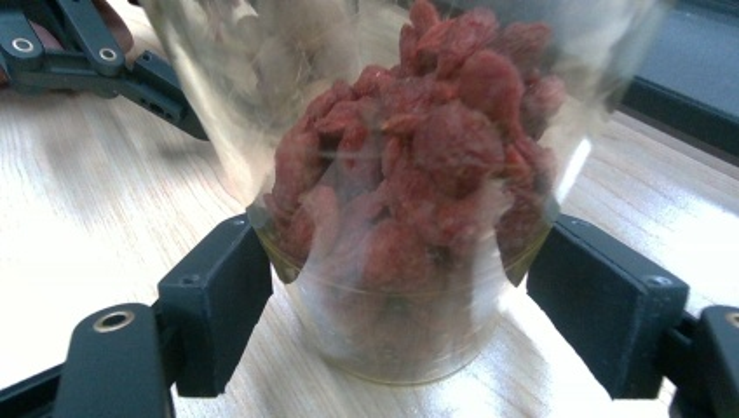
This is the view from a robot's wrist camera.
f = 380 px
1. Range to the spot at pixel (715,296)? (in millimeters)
152 mm
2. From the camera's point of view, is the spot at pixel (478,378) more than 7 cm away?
yes
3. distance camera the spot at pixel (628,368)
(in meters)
0.072 m
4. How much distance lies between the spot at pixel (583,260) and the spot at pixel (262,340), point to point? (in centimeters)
12.1 cm
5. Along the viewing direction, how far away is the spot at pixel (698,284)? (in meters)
0.155 m
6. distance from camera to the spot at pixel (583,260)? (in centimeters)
8.1 cm
